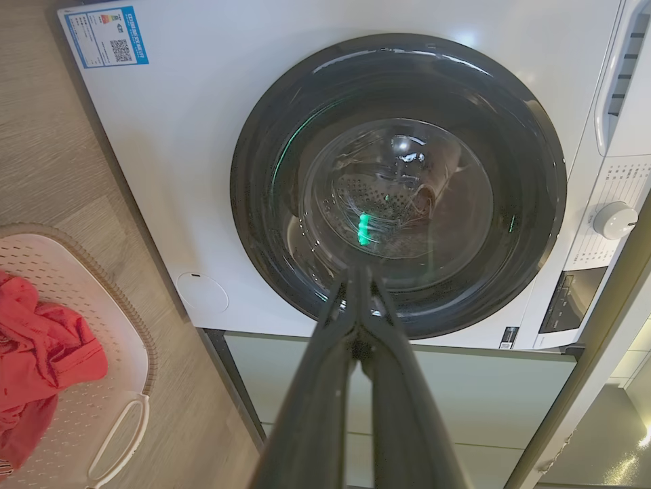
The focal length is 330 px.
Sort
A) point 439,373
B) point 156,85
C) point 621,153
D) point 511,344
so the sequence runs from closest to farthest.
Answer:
point 621,153
point 156,85
point 511,344
point 439,373

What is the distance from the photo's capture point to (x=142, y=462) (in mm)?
696

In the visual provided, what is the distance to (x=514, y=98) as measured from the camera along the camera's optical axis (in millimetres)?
338

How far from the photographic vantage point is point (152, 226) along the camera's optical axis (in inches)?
25.36

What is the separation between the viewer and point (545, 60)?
33.7 centimetres

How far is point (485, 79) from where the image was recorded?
0.335m

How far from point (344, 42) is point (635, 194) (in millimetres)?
432

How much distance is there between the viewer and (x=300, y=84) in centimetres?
40.3

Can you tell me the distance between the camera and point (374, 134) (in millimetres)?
452

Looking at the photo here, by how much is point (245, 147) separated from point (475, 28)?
0.319 meters

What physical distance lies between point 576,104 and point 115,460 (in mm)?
701

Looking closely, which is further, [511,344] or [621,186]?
[511,344]

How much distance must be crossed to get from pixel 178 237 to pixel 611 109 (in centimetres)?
68.8

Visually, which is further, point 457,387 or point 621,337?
point 457,387

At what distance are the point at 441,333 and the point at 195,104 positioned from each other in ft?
1.748

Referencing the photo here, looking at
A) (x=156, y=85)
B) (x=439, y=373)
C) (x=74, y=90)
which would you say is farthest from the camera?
(x=439, y=373)

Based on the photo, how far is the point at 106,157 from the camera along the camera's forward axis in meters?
0.585

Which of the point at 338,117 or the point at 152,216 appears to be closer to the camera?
the point at 338,117

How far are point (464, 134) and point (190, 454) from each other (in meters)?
0.945

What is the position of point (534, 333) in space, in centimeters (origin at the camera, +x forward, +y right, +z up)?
(58.1, 39.1, -16.8)

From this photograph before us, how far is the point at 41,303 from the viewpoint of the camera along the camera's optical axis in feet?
1.467

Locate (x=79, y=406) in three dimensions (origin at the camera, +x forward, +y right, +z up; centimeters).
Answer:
(46.7, -32.2, -21.2)

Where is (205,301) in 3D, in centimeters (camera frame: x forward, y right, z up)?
(72.9, -24.7, -11.8)
